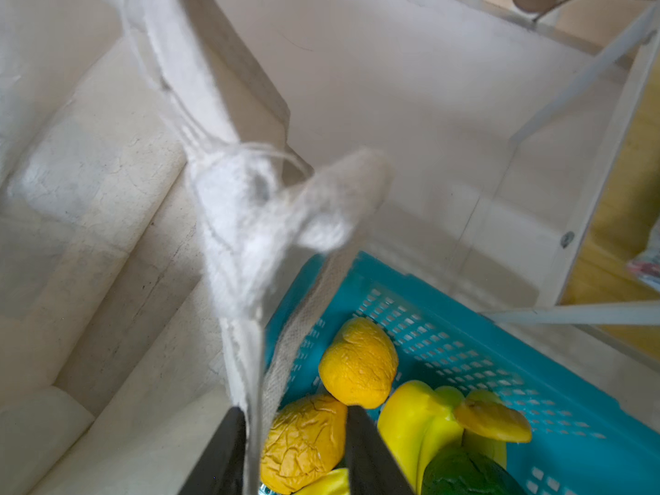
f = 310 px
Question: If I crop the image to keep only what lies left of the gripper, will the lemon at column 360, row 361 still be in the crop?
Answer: no

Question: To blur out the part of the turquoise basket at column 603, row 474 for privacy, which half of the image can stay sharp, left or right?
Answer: left

